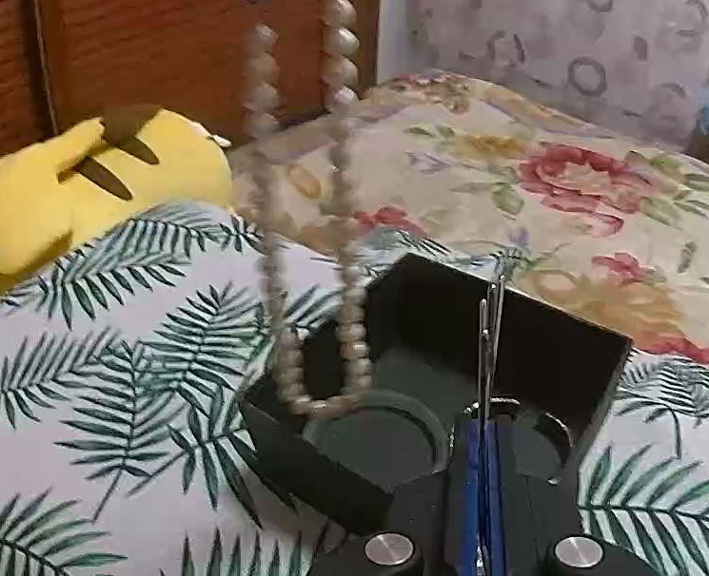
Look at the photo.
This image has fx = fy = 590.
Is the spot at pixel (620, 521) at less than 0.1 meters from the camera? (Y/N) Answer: N.
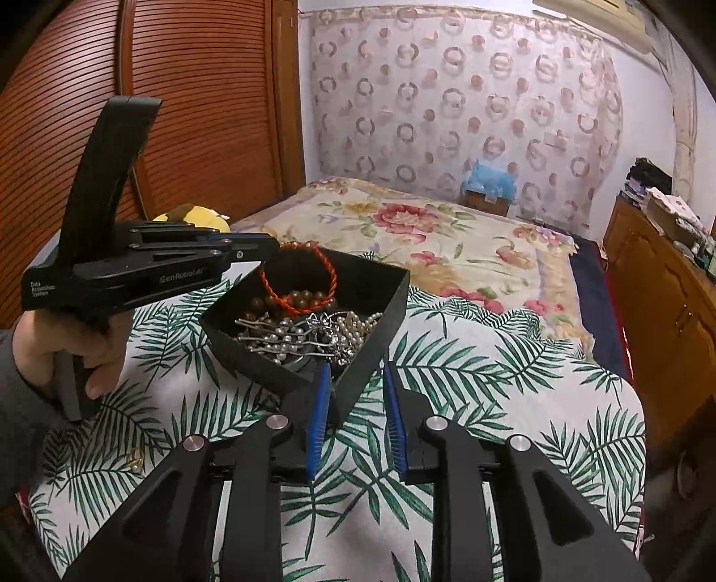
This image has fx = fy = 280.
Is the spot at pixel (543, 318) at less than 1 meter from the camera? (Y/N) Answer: Y.
